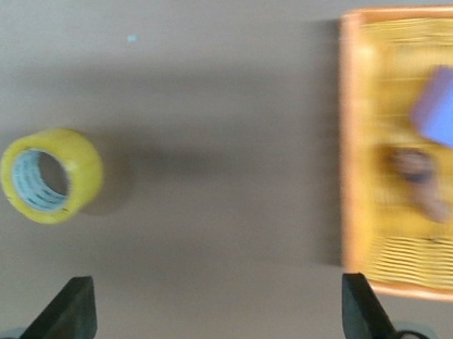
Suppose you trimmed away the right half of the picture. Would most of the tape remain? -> Yes
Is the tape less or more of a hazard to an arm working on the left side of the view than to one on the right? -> More
